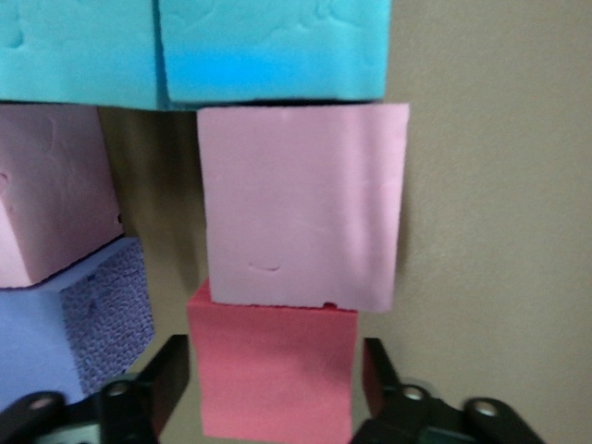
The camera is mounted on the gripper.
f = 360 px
Euclidean distance the surface at (252, 161) to the surface at (46, 416): 8.9 cm
farther from camera (the surface at (291, 101) vs the surface at (462, 310)): The surface at (462, 310)
more distant of the surface at (467, 400) / the surface at (70, 162): The surface at (70, 162)
